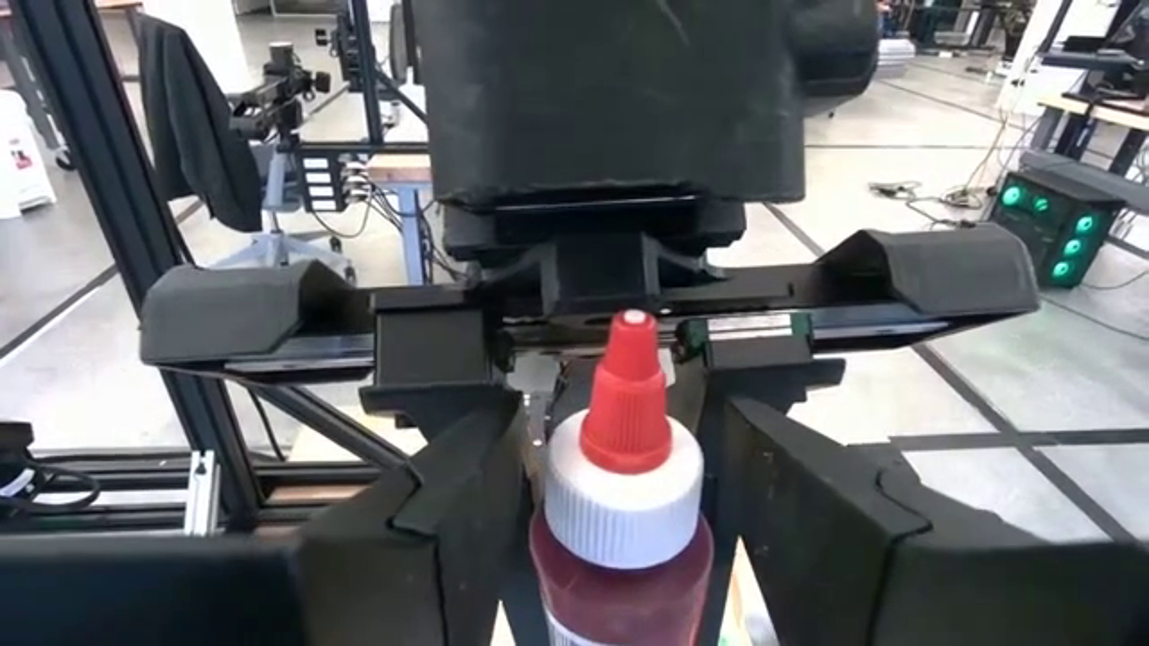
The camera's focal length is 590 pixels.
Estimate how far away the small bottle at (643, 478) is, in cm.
9.5
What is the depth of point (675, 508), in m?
0.090
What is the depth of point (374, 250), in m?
3.001
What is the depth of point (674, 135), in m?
0.071
